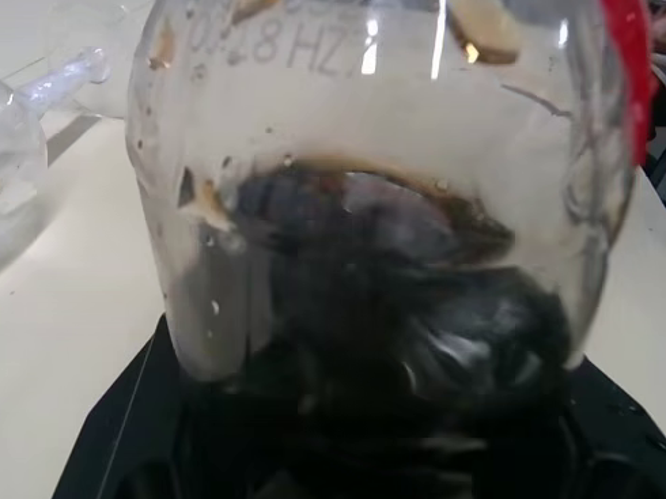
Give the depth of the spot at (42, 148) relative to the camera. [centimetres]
20.0 cm, roughly.
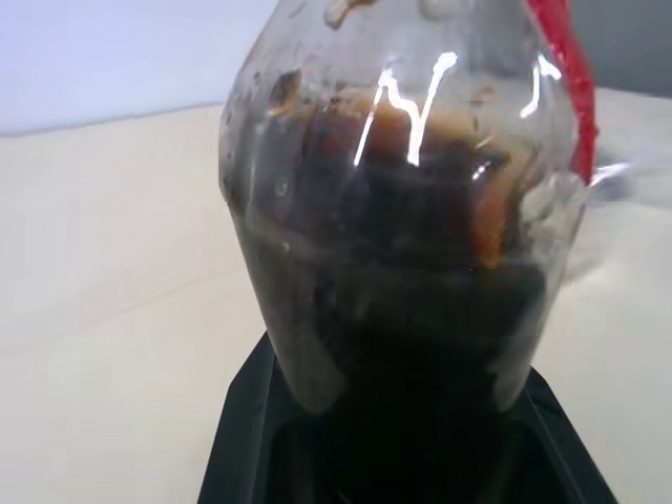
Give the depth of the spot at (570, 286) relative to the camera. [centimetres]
24.2 cm, roughly.
